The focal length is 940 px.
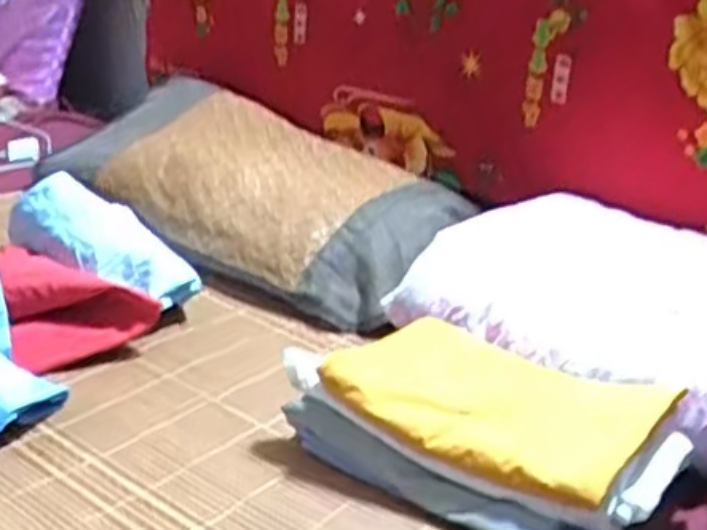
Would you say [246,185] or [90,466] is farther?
[246,185]

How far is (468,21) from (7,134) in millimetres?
792

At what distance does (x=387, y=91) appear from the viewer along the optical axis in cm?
139.8

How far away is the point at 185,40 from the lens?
1.615 meters

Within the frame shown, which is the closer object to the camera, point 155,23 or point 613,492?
point 613,492

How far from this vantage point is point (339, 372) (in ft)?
2.621

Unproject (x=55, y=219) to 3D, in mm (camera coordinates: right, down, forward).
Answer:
(-344, -52, 1076)

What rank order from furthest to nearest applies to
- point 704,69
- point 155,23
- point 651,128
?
point 155,23, point 651,128, point 704,69

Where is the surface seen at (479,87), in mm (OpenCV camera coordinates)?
(172, -243, 1283)

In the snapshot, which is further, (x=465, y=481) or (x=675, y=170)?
(x=675, y=170)

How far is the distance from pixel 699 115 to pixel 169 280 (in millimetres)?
645

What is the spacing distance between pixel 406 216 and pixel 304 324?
0.674ft

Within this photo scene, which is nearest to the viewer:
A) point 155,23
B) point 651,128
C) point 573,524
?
point 573,524

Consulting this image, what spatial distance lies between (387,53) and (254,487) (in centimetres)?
78.5

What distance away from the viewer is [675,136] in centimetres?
115.9

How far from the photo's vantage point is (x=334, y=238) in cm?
114.9

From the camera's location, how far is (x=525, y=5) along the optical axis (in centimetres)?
118.5

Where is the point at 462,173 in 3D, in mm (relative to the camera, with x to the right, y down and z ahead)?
(157, -133, 1356)

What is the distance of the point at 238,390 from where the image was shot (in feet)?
3.054

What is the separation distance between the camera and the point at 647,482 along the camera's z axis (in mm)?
733

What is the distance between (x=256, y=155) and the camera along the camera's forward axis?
1313 mm

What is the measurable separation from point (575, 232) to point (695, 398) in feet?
1.190

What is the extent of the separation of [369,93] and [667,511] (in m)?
0.809
